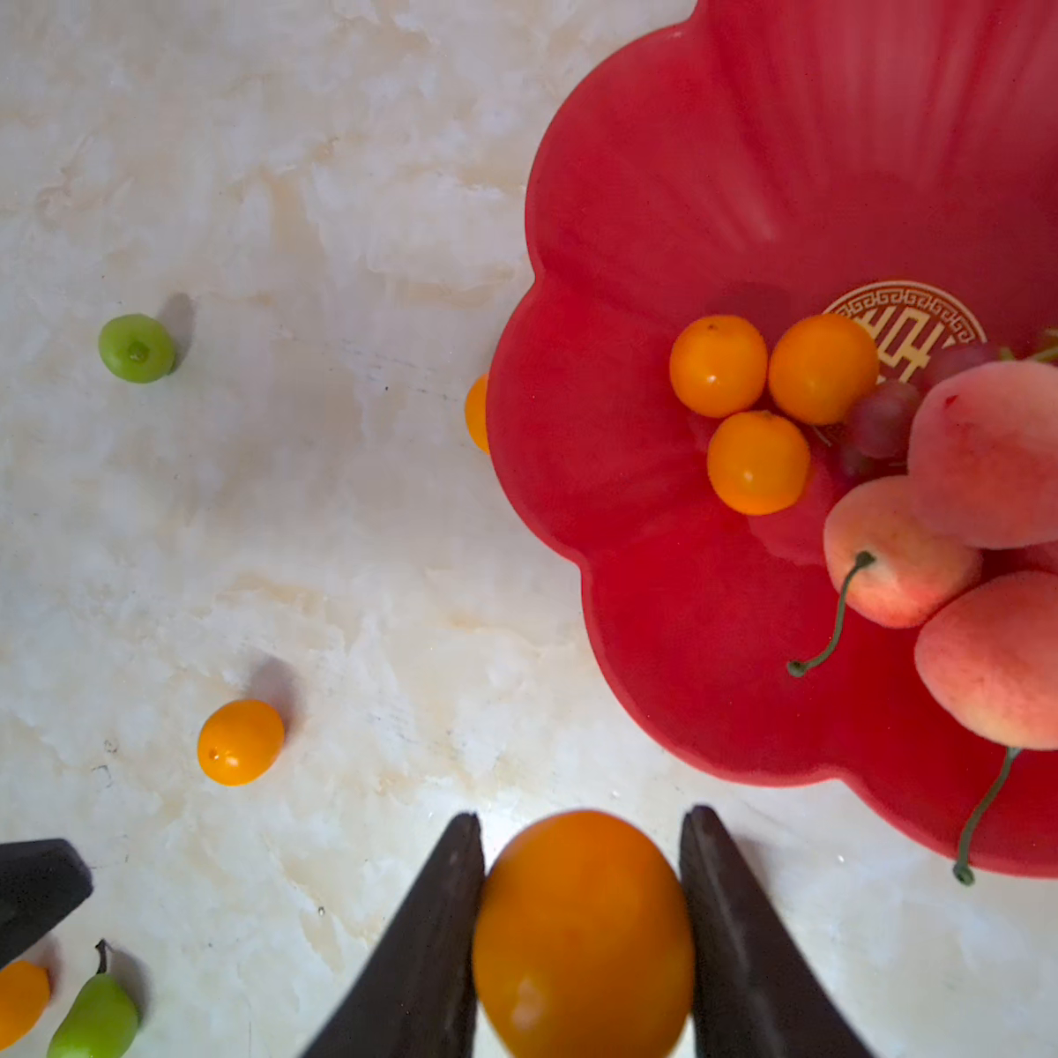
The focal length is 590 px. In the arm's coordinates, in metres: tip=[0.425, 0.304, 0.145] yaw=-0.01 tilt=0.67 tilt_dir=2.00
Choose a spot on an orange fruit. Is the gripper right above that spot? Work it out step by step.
Orange fruit: at (585, 942)
Where the gripper would land: (578, 841)
Gap right in the picture ≈ 0.007 m
Gap up in the picture ≈ -0.005 m
Picture right, in the arm's axes = (cos(yaw), sin(yaw)) = (cos(-0.01), sin(-0.01)) = (1.000, -0.010)
Picture up, in the arm's axes = (-sin(yaw), cos(yaw)) = (0.010, 1.000)
Move = gap right * picture right + gap up * picture up = 0.007 * (1.000, -0.010) + (-0.005) * (0.010, 1.000) = (0.007, -0.005) m
Target = tip + move = (0.425, 0.304) + (0.007, -0.005) = (0.432, 0.299) m
Length of the move = sqrt(0.007^2 + (-0.005)^2) = 0.009 m
Lined up (within 0.02 m)? 0.009 < 0.02, so yes
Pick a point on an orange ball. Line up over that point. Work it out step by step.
Orange ball: at (827, 350)
Where the gripper would land: (578, 841)
Gap right in the picture ≈ 0.049 m
Gap up in the picture ≈ 0.104 m
Picture right, in the arm's axes = (cos(yaw), sin(yaw)) = (cos(-0.01), sin(-0.01)) = (1.000, -0.010)
Picture up, in the arm's axes = (-sin(yaw), cos(yaw)) = (0.010, 1.000)
Move = gap right * picture right + gap up * picture up = 0.049 * (1.000, -0.010) + 0.104 * (0.010, 1.000) = (0.050, 0.104) m
Target = tip + move = (0.425, 0.304) + (0.050, 0.104) = (0.475, 0.408) m
Length of the move = sqrt(0.050^2 + 0.104^2) = 0.115 m
Lined up already (within 0.02 m)? 0.115 >= 0.02, so no
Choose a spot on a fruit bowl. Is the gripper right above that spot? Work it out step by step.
Fruit bowl: at (797, 152)
Where the gripper would land: (578, 841)
Gap right in the picture ≈ 0.044 m
Gap up in the picture ≈ 0.171 m
Picture right, in the arm's axes = (cos(yaw), sin(yaw)) = (cos(-0.01), sin(-0.01)) = (1.000, -0.010)
Picture up, in the arm's axes = (-sin(yaw), cos(yaw)) = (0.010, 1.000)
Move = gap right * picture right + gap up * picture up = 0.044 * (1.000, -0.010) + 0.171 * (0.010, 1.000) = (0.046, 0.171) m
Target = tip + move = (0.425, 0.304) + (0.046, 0.171) = (0.471, 0.475) m
Length of the move = sqrt(0.046^2 + 0.171^2) = 0.177 m
Lined up (within 0.02 m)? 0.177 >= 0.02, so no
